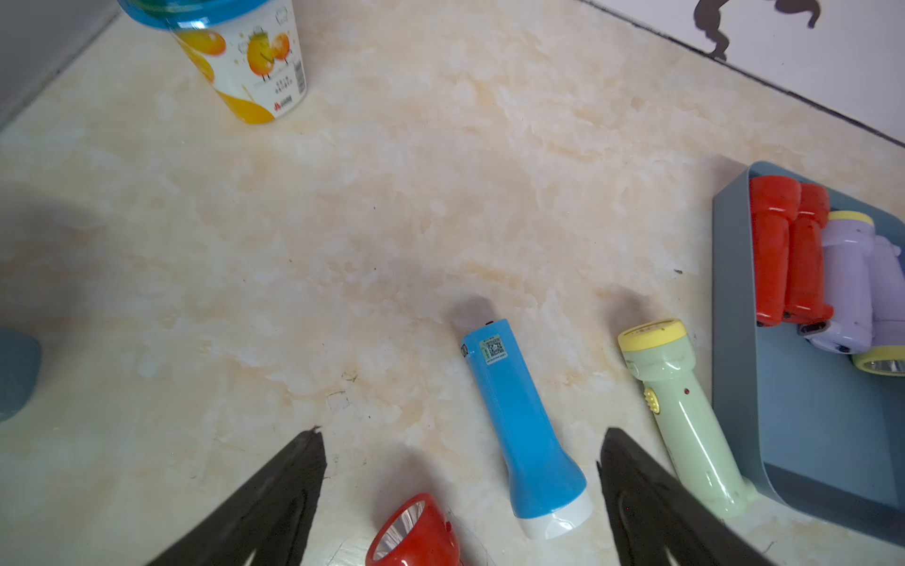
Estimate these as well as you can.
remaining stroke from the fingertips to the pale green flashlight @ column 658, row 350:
4 in.
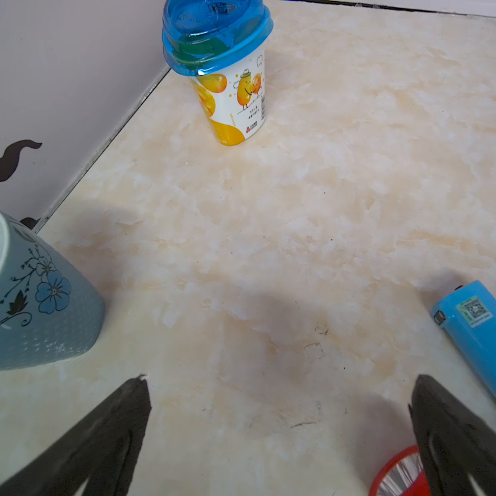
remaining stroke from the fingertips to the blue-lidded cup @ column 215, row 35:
8 in.
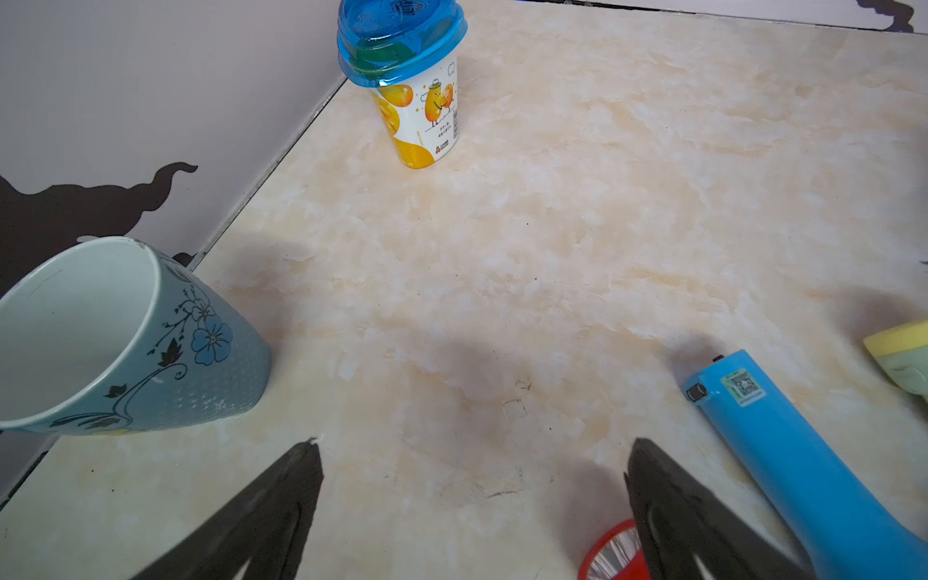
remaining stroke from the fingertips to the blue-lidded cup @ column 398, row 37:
8 in.
